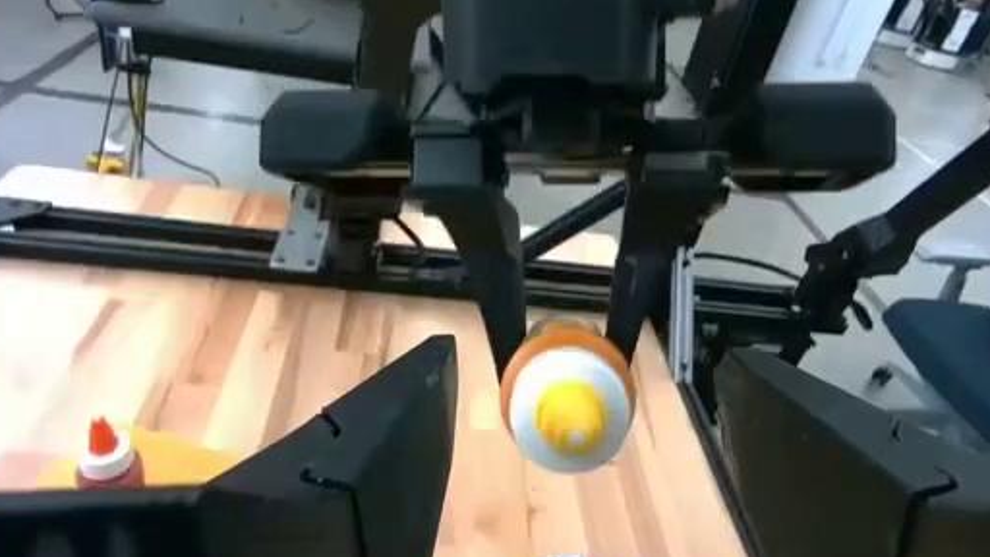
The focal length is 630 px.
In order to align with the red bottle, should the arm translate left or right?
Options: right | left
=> left
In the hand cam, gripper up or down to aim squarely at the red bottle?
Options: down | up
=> down
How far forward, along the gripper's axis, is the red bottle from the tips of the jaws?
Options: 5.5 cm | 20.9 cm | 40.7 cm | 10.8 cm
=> 20.9 cm
